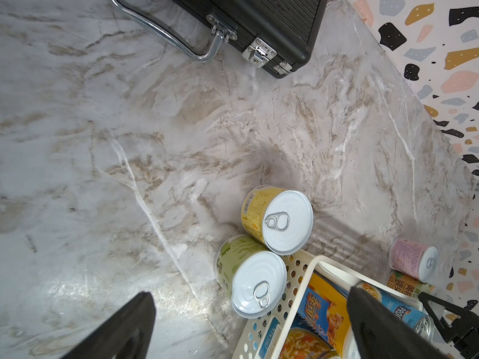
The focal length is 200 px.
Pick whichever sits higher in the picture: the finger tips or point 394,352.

The finger tips.

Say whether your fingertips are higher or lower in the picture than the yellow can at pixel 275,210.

Lower.

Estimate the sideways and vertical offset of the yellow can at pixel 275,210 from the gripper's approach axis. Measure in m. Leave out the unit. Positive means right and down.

0.029, 0.040

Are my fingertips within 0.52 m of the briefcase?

Yes.

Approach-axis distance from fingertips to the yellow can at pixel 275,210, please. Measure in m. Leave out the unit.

0.135

